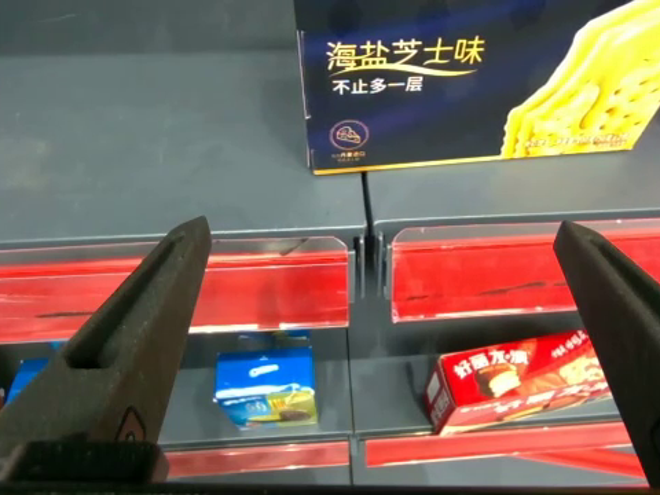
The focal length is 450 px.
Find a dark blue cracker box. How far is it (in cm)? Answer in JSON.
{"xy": [266, 396], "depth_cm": 43.7}
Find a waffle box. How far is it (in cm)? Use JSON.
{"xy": [455, 81], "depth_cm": 17.6}
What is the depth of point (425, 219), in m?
0.193
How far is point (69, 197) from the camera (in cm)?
20.5
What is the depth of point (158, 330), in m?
0.089
